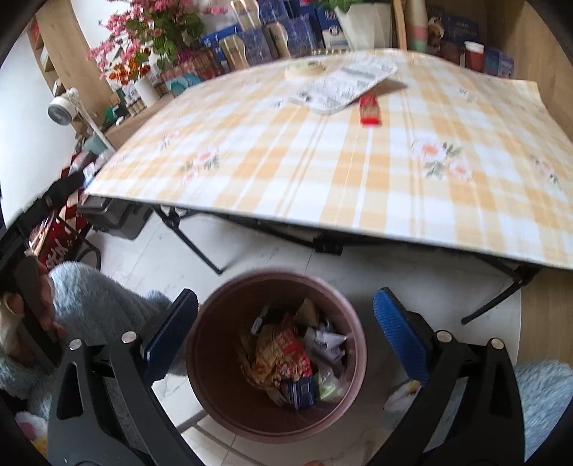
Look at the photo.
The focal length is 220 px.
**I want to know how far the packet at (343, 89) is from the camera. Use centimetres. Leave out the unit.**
26.7

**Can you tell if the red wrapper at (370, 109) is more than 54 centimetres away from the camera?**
no

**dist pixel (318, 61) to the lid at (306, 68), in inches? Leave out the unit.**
5.4

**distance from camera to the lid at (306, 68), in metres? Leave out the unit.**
0.366

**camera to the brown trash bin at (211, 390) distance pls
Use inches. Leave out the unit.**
10.0

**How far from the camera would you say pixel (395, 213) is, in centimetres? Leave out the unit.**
15.1

